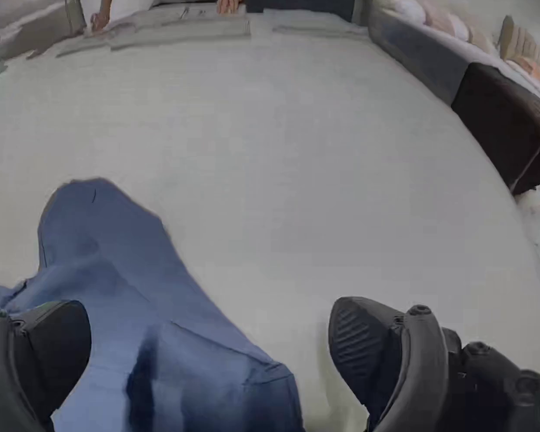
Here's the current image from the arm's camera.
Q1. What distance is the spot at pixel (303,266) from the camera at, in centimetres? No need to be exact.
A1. 18 cm

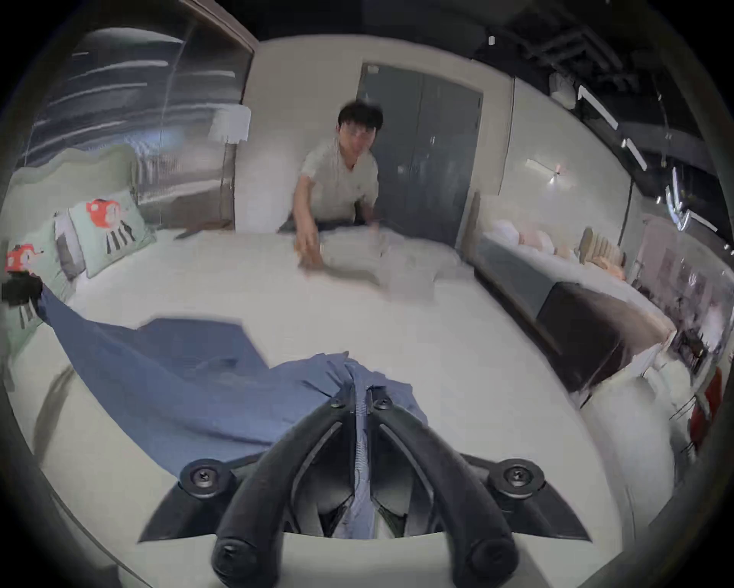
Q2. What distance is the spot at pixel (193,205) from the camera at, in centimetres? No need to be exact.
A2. 151 cm

